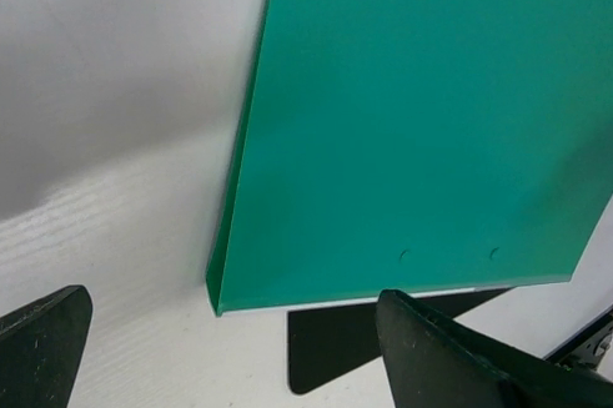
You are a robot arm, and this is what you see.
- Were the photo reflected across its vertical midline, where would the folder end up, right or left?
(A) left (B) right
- A
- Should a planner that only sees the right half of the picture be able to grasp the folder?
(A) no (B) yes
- B
